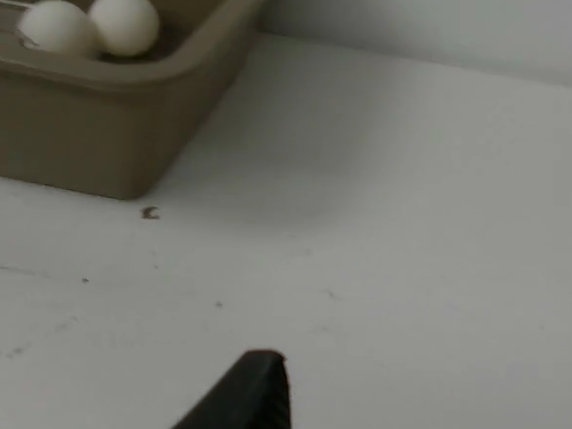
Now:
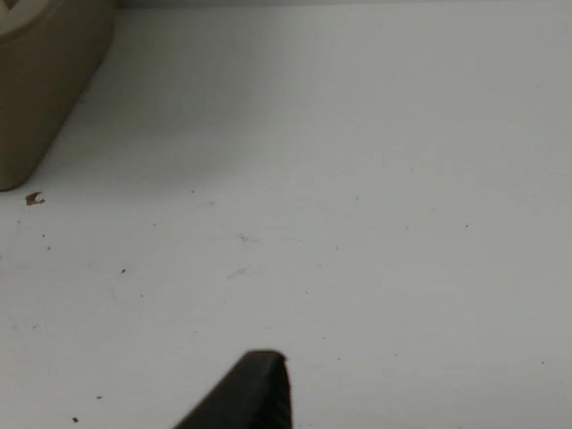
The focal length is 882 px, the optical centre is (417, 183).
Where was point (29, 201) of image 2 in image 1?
[145, 214]
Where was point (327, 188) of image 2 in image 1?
[420, 266]
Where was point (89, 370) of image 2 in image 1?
[173, 404]
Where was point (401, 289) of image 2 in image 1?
[473, 390]
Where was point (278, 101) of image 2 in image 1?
[388, 162]
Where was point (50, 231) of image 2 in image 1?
[159, 251]
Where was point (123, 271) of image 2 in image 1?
[219, 309]
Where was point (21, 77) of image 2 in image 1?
[168, 108]
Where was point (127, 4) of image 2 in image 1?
[264, 27]
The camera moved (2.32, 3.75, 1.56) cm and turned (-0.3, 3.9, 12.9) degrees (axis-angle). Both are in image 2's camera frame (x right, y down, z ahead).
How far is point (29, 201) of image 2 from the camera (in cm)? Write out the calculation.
Same point in image 1: (145, 214)
Lens distortion: small
With the camera's turn undone = (145, 214) rotated by (0.3, -3.9, -12.9) degrees = (92, 278)
Shift in y = 278 - 201 = 77 px
Pixels from centre = 278 - 183 = 95 px
Depth = (focal length * move down - pixels from centre * move ahead) / shift = (882 * 3.75 - 95 * 1.56) / 77 = (3307.5 - 148.2) / 77 = 3159.3 / 77 = 41.0 cm
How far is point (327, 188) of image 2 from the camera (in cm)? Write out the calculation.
Same point in image 1: (420, 266)
Lens distortion: small
With the camera's turn undone = (420, 266) rotated by (0.3, -3.9, -12.9) degrees = (378, 265)
Shift in y = 265 - 188 = 77 px
Pixels from centre = 265 - 183 = 82 px
Depth = (focal length * move down - pixels from centre * move ahead) / shift = (882 * 3.75 - 82 * 1.56) / 77 = (3307.5 - 127.92) / 77 = 3179.58 / 77 = 41.3 cm
